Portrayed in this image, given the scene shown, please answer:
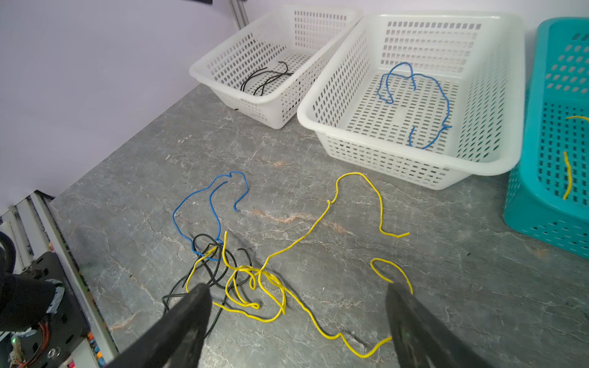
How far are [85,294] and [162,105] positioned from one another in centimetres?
49.7

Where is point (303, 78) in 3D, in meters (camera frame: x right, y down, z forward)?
(0.010, -0.173, 0.389)

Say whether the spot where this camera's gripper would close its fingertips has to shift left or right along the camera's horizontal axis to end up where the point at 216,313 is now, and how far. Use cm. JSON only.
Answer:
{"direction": "left", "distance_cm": 11.0}

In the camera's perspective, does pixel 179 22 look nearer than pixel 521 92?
No

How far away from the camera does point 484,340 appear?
0.717 feet

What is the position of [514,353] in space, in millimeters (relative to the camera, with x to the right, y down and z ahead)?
(220, 169, 210)

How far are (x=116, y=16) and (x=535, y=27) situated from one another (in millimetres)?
855

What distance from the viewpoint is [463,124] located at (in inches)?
13.73

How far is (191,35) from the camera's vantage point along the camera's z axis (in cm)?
63.0

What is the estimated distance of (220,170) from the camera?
42.2 centimetres

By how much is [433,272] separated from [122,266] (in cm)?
47.3

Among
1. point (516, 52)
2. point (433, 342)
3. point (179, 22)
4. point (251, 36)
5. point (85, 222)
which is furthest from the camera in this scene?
point (179, 22)

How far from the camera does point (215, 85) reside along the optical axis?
0.40m

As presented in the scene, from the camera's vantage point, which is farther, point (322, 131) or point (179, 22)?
point (179, 22)

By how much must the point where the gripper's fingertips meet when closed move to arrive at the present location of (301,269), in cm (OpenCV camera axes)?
(0.6, 7.1, 19.6)

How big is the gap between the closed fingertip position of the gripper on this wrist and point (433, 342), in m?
0.05

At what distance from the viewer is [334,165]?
0.38 metres

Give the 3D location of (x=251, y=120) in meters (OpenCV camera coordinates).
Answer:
(-0.110, -0.126, 0.491)

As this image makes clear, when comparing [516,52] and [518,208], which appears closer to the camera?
[518,208]

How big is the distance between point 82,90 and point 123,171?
0.21m

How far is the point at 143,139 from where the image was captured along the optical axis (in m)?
0.53

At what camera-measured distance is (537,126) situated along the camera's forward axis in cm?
22.4

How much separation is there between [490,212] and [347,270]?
21.2 centimetres

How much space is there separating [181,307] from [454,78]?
0.56 metres

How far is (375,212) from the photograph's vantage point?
0.32 meters

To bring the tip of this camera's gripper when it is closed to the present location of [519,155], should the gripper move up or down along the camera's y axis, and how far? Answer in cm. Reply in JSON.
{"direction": "up", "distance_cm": 7.0}

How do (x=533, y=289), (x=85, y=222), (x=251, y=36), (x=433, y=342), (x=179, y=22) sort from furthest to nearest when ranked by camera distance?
1. (x=179, y=22)
2. (x=251, y=36)
3. (x=85, y=222)
4. (x=533, y=289)
5. (x=433, y=342)
